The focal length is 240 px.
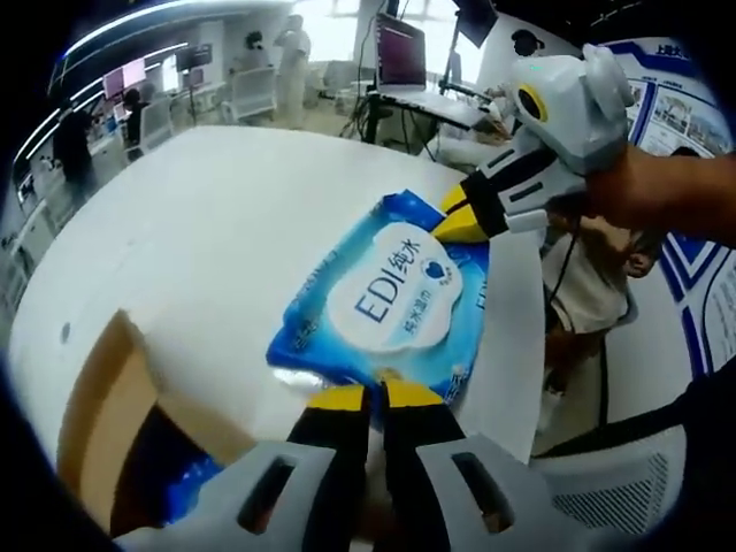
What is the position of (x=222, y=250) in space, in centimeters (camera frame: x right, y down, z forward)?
(-19.1, -3.0, 25.6)

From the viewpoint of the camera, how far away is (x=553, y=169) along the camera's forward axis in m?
0.122

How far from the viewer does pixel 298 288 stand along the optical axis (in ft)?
0.780

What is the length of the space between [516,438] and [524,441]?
11 millimetres

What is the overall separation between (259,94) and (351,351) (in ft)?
8.921

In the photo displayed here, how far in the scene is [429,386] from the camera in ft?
0.404

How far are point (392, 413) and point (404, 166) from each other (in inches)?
17.84

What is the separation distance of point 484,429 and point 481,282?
5.13 inches

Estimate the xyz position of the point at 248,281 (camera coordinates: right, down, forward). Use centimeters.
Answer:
(-13.7, 0.7, 23.4)

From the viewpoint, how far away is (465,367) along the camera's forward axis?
0.440 ft

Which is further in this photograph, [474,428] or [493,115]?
[493,115]

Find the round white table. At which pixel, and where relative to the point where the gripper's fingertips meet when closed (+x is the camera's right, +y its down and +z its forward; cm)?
(207,229), offset (-23.5, -11.3, 15.2)

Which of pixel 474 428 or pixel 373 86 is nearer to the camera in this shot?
pixel 474 428

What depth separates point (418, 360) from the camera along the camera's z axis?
129 mm

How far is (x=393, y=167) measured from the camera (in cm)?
43.2

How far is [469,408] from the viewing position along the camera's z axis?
178 millimetres

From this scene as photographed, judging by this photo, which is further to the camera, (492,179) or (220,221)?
(220,221)

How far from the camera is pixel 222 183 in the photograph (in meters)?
0.352
